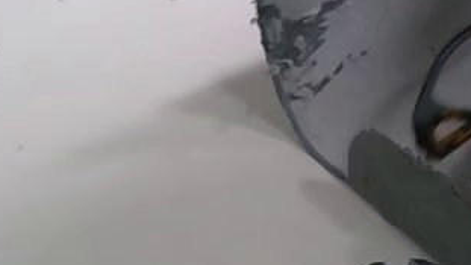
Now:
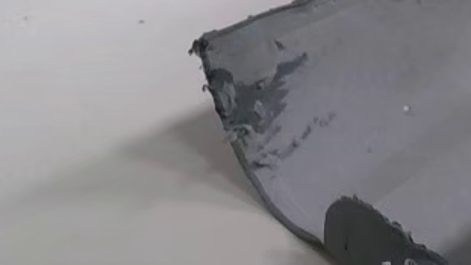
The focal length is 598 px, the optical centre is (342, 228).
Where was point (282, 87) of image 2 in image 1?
[323, 23]
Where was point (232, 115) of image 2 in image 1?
[275, 49]
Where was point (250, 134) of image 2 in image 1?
[290, 68]
